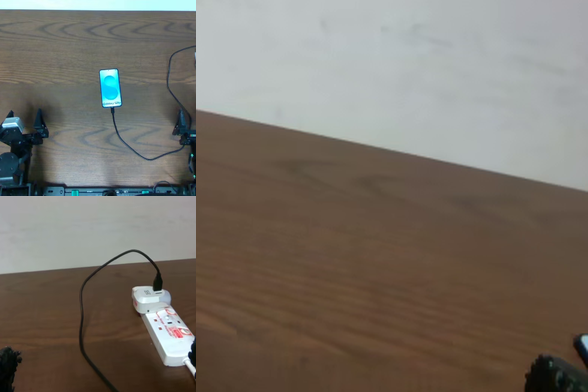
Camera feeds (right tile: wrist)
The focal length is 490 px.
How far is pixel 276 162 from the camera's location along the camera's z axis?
0.519 m

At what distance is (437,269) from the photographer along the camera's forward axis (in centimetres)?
43.5

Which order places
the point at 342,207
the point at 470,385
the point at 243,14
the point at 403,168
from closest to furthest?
the point at 470,385 < the point at 342,207 < the point at 243,14 < the point at 403,168

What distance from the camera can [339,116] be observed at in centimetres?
60.6

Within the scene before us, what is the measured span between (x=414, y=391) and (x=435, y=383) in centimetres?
1.7

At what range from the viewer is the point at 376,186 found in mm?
534

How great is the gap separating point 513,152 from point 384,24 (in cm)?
23.3

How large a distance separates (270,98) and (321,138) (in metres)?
0.080

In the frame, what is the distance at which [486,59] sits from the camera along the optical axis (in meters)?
0.591

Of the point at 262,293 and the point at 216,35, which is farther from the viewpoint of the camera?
the point at 216,35

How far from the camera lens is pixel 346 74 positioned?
0.581 metres

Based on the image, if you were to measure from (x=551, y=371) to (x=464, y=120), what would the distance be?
553 millimetres

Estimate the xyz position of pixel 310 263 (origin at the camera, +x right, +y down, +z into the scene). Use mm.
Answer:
(-66, 55, 391)

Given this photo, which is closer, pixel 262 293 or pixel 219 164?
pixel 262 293

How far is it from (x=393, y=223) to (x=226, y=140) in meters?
0.213

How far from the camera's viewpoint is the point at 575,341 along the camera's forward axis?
40.0 centimetres

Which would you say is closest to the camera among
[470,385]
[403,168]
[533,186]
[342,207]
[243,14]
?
[470,385]

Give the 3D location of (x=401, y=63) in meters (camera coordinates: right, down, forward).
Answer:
(0.008, -0.154, 0.582)

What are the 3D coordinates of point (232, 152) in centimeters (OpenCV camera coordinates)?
(-17.3, -4.8, 51.2)

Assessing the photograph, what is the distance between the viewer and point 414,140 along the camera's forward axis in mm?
633

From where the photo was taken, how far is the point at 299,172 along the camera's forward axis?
517 millimetres

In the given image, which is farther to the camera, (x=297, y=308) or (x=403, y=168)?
(x=403, y=168)

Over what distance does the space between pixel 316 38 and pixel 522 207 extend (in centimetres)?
30.5
